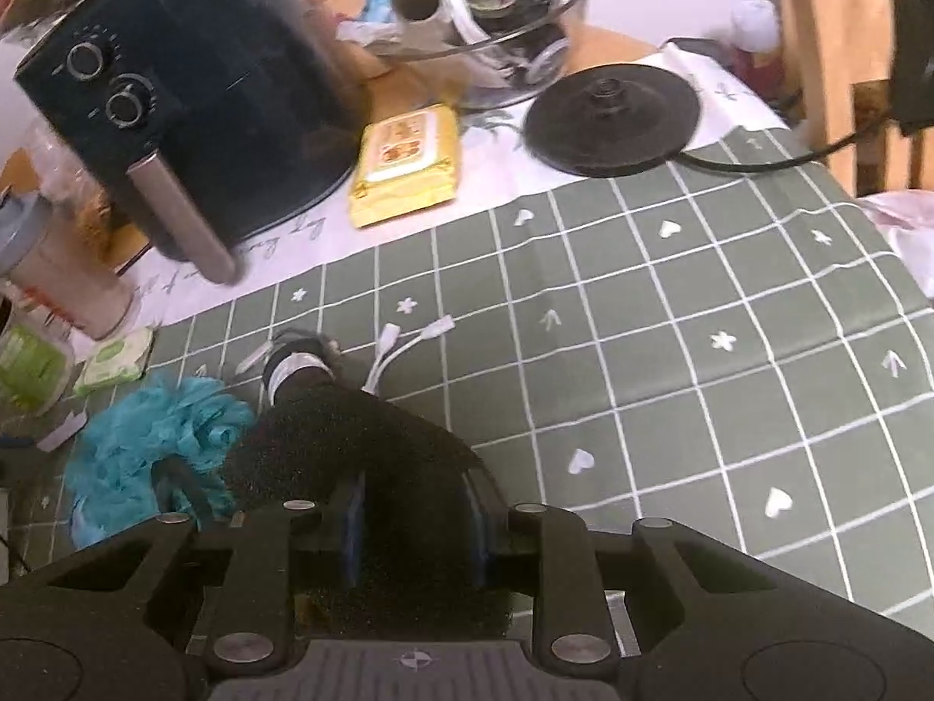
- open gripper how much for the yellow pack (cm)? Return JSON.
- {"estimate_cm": 9.1}
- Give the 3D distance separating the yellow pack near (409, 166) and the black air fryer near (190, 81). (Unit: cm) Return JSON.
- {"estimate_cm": 19.2}
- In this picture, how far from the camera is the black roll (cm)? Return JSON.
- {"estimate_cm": 35.4}
